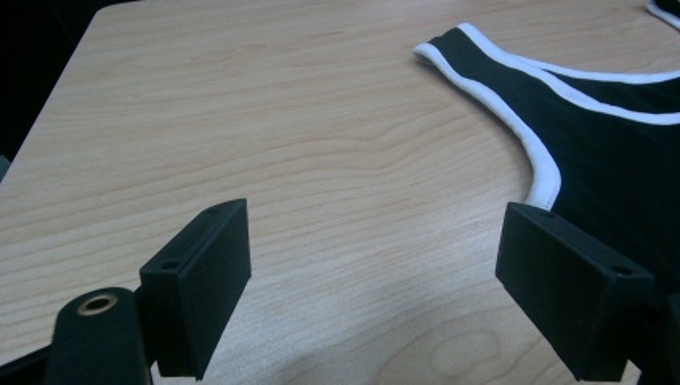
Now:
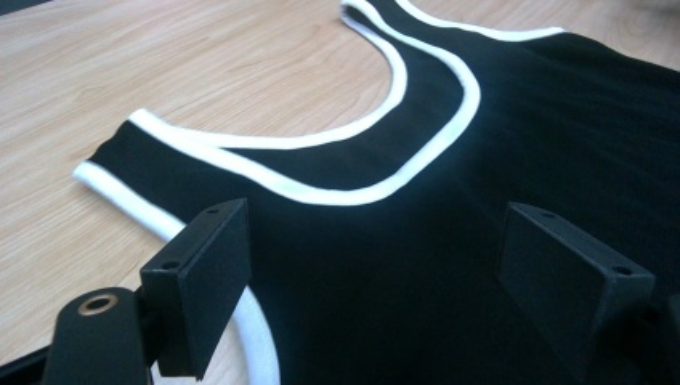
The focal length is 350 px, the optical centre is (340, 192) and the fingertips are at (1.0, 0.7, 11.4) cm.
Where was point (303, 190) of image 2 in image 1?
[587, 100]
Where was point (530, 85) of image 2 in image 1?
out of view
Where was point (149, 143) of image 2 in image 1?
[469, 44]
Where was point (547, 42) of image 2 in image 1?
out of view
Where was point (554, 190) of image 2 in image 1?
out of view
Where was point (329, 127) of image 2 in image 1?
[617, 73]
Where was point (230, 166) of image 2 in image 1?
[526, 70]
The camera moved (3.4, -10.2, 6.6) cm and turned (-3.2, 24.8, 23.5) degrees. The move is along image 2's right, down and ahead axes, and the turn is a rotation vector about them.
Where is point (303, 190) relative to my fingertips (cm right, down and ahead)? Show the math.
In image 1: (587, 100)
Lens distortion: small
Corrected for the turn = (587, 100) rotated by (3.2, -24.8, -23.5) degrees = (360, 44)
Parallax in y = 44 - 190 = -146 px
Pixels from centre = 44 - 192 = -148 px
Depth = (focal length · move down - pixels from centre · move ahead) / parallax = (350 · (-10.2) - (-148) · 6.6) / (-146) = (-3570 - (-976.8)) / (-146) = -2593.2 / (-146) = 17.8 cm
Right of the camera = (x - centre x) · depth / focal length = (303 - 340) · 17.8 / 350 = -1.9 cm
Down from the camera = (y - centre y) · depth / focal length = (190 - 192) · 17.8 / 350 = -0.1 cm
Offset = (right, down, depth) - fingertips = (-1.9, -0.1, 17.8) - (1.0, 0.7, 11.4) = (-2.9, -0.8, 6.4) cm
Between the fingers? no
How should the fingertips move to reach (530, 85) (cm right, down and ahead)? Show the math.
In image 1: out of view, so can't triangulate
Depth ≈ 23.1 cm
Right of the camera ≈ 12.7 cm
Down from the camera ≈ -7.1 cm
Offset = (right, down, depth) - fingertips = (12.7, -7.1, 23.1) - (1.0, 0.7, 11.4) = (11.7, -7.8, 11.7) cm
Between the fingers? no
